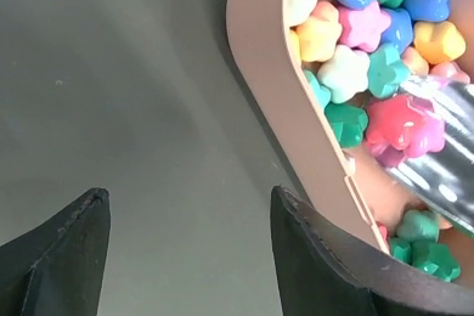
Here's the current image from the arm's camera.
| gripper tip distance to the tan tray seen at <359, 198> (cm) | 7 |
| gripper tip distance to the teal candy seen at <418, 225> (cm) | 14 |
